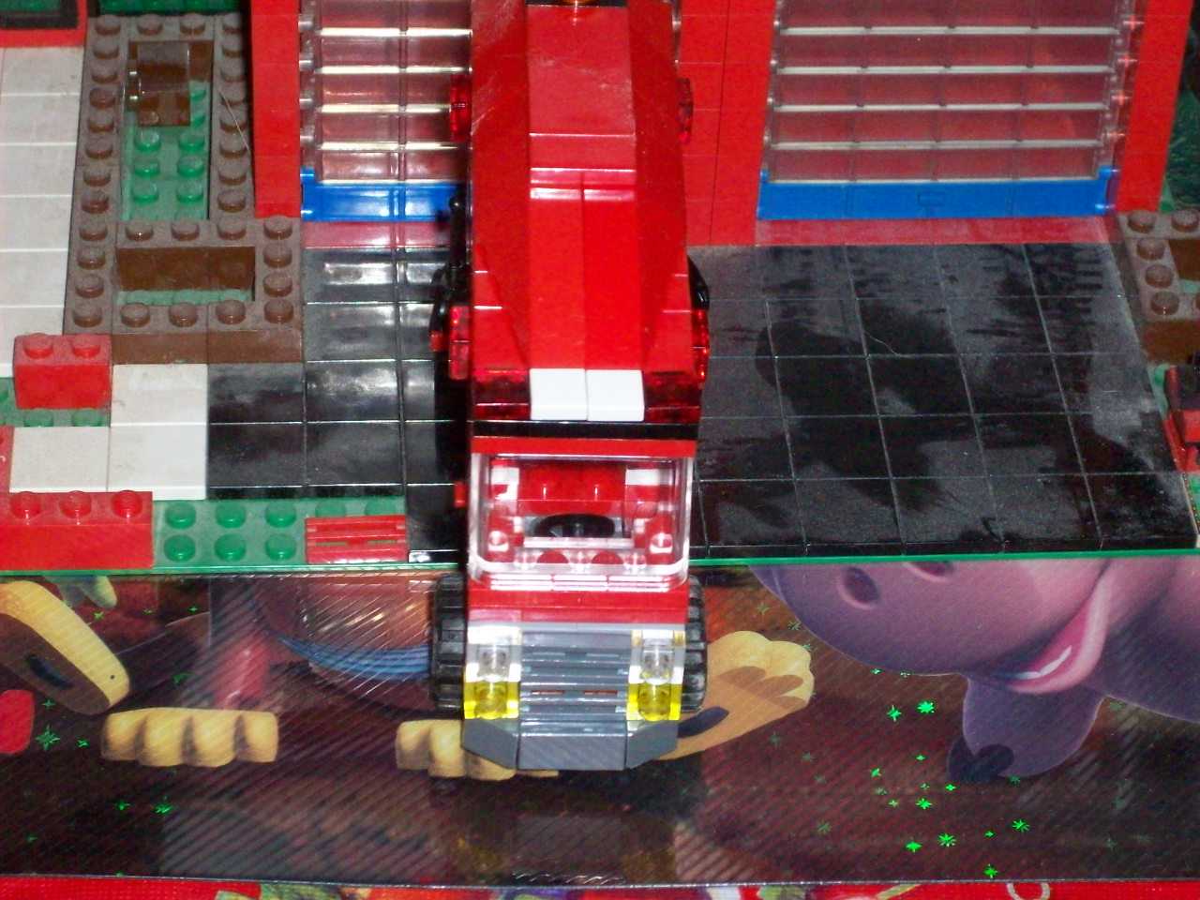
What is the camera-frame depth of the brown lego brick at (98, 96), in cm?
70.0
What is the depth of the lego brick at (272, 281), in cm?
65.9
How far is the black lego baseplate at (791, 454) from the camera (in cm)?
64.9
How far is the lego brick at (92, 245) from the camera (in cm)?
66.3
